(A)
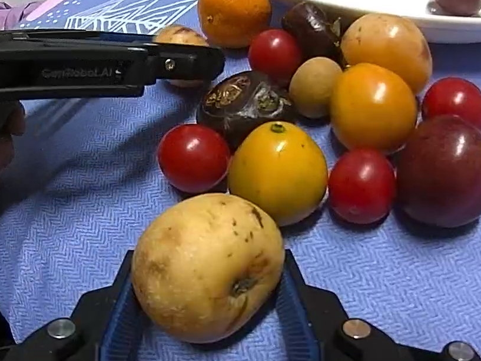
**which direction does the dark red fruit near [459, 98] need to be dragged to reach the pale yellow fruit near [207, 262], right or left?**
Left

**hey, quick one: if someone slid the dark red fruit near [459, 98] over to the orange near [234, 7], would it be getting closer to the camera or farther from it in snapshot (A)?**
Farther

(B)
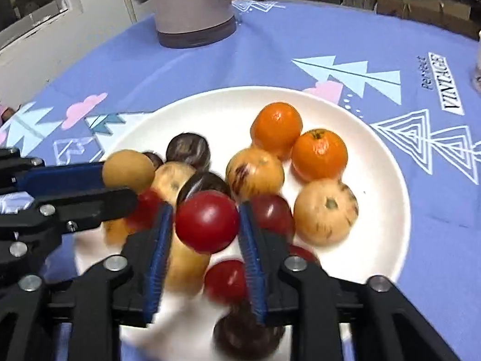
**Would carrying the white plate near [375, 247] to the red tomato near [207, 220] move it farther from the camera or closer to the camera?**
Closer

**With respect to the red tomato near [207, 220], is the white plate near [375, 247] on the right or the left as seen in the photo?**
Right

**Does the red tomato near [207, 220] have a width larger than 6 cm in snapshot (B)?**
No

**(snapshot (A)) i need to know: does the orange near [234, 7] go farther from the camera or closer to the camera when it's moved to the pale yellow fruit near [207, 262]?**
Closer

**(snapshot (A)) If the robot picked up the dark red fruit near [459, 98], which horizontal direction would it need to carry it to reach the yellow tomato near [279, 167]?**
Left

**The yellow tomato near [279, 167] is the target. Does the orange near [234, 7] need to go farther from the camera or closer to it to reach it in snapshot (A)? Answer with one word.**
Closer

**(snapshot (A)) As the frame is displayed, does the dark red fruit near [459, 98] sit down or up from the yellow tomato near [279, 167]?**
Up

